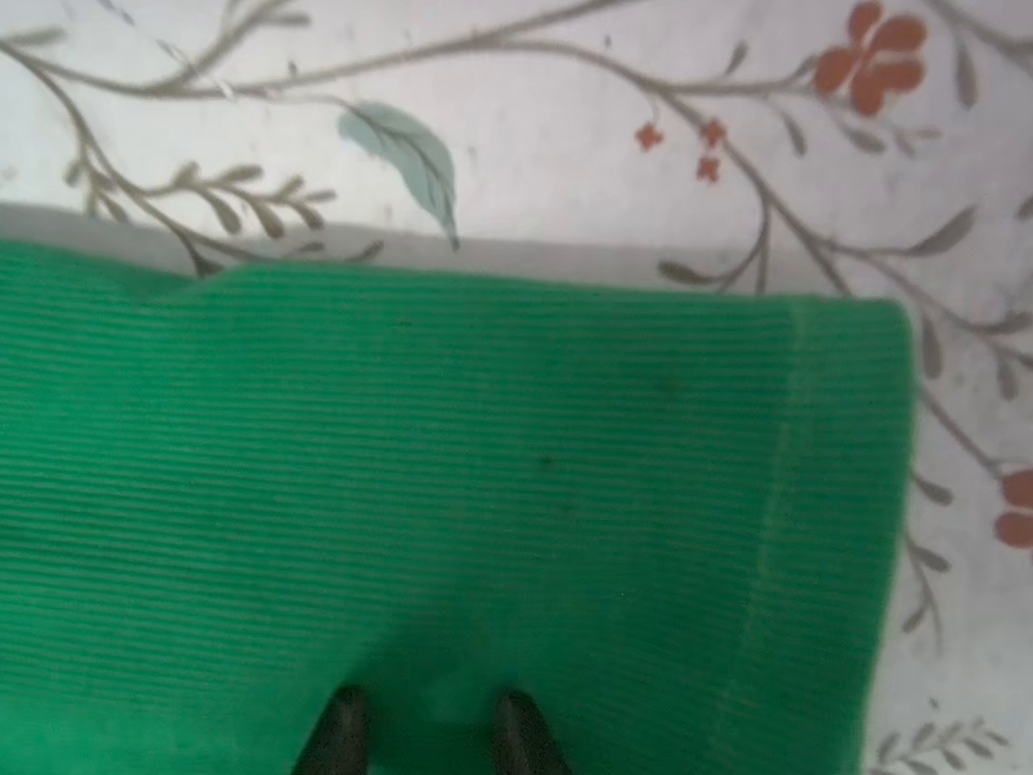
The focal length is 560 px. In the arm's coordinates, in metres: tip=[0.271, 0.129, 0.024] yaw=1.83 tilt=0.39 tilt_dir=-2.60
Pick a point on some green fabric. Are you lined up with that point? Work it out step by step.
Green fabric: pixel (42, 507)
Going straight down, the gripper lands at: (426, 726)
Error right in the picture ≈ -0.066 m
Error up in the picture ≈ 0.033 m
Picture right, in the arm's axes = (cos(yaw), sin(yaw)) = (cos(1.83), sin(1.83)) = (-0.256, 0.967)
Picture up, in the arm's axes = (-sin(yaw), cos(yaw)) = (-0.967, -0.256)
Move = error right × picture right + error up × picture up = -0.066 × (-0.256, 0.967) + 0.033 × (-0.967, -0.256) = (-0.015, -0.072) m
Goal = tip + move = (0.271, 0.129) + (-0.015, -0.072) = (0.256, 0.057) m
Length of the move = √((-0.015)² + (-0.072)²) = 0.074 m
Lined up (within 0.02 m)? 0.074 ≥ 0.02, so no
